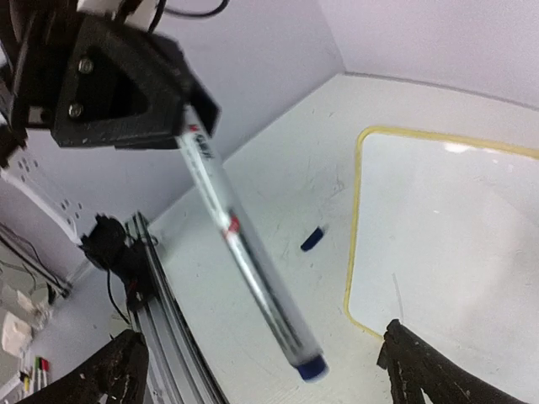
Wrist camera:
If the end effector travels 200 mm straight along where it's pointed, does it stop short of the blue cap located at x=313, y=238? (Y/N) Y
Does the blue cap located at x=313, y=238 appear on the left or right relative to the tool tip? right
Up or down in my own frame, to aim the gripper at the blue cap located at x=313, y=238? down
